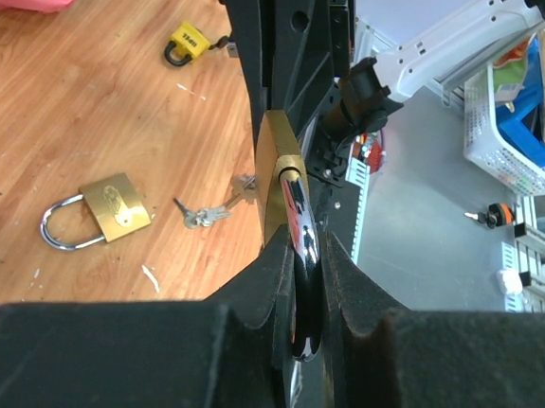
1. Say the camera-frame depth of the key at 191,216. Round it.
50 cm
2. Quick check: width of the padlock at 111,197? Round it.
6 cm
